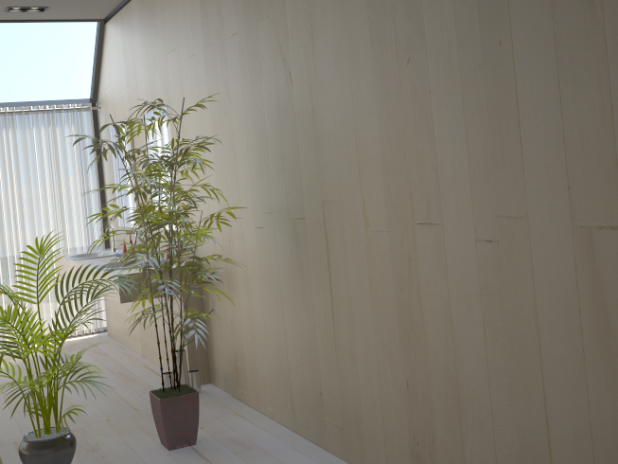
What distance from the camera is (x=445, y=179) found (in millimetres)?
2885

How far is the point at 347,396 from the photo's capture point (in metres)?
3.74

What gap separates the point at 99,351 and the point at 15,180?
173 cm

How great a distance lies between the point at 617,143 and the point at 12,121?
6142mm

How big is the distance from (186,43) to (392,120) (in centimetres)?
242

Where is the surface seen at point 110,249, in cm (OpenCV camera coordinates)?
(-176, 15, 743)

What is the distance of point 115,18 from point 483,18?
186 inches

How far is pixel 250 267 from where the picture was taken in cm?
462

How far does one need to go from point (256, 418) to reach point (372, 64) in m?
2.23

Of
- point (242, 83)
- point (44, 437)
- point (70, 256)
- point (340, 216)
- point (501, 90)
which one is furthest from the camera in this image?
point (70, 256)

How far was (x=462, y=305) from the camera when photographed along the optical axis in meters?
2.89

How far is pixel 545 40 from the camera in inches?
93.2

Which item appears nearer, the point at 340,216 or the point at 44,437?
the point at 340,216

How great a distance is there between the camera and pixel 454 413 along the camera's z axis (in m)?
3.01

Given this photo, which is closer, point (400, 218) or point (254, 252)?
point (400, 218)

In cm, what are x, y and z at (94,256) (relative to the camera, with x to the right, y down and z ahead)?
(-182, 20, 709)

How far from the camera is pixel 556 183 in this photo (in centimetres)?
240

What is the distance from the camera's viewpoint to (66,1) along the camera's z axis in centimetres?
620

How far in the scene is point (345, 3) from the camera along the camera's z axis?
11.0ft

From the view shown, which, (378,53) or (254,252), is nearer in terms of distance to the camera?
(378,53)

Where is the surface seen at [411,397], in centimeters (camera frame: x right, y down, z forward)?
(39, 63, 326)

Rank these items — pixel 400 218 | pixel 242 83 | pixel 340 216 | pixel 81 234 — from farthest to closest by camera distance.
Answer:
pixel 81 234, pixel 242 83, pixel 340 216, pixel 400 218

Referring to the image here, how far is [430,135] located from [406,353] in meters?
0.86
